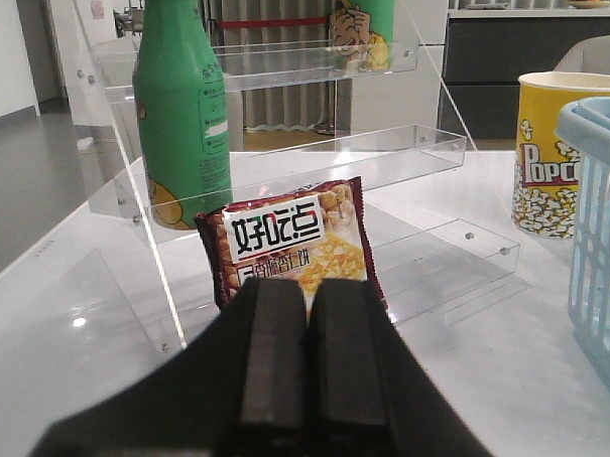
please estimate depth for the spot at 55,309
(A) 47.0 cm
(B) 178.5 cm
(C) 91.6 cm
A
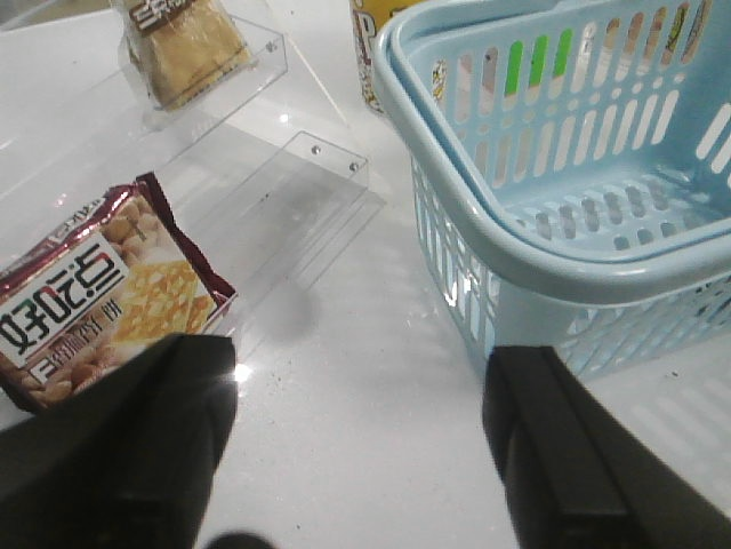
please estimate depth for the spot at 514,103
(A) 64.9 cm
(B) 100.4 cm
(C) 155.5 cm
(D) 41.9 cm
D
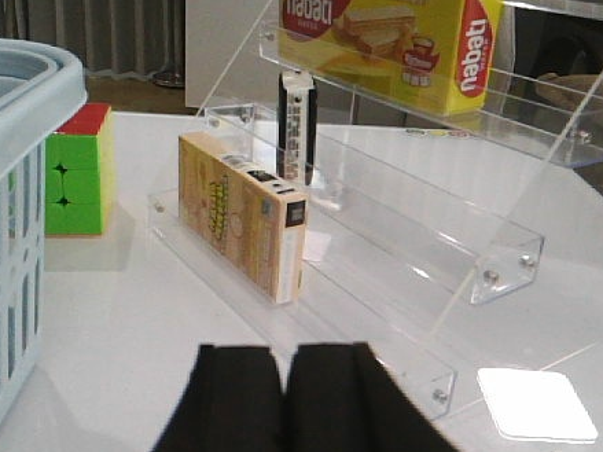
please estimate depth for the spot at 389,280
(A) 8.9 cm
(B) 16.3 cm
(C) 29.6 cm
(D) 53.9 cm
D
